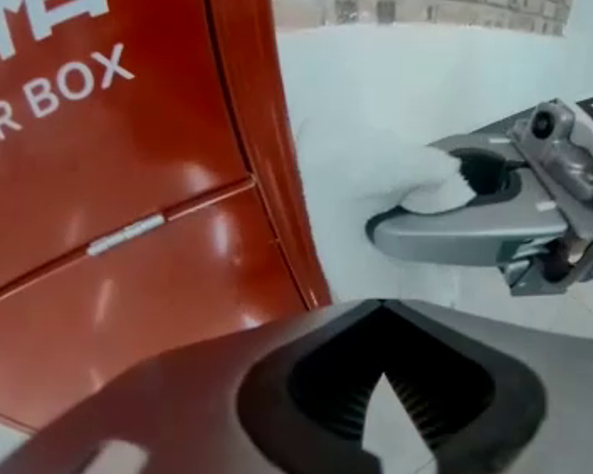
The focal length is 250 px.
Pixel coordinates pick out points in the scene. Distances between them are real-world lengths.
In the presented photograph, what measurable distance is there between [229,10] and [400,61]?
41.8 centimetres

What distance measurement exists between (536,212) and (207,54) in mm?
156

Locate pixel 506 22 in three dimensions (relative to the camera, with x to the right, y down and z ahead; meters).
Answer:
(0.503, -0.534, 0.342)

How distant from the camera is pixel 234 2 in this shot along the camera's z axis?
2.51 inches

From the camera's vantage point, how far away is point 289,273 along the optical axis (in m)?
0.171

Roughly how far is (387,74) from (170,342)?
0.455 meters

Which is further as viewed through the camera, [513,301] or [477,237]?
[513,301]

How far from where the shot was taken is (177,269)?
132 millimetres

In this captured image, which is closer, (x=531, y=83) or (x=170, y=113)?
(x=170, y=113)

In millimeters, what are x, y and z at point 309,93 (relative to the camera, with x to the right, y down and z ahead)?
(11, -211, 343)

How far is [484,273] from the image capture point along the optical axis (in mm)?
362

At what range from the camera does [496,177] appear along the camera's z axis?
0.123 metres

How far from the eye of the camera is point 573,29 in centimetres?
37.0

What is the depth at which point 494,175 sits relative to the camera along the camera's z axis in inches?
4.89

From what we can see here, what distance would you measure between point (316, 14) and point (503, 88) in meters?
0.575

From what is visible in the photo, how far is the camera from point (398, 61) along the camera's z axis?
34.8 cm

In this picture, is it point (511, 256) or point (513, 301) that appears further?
point (513, 301)

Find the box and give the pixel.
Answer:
(56, 145)
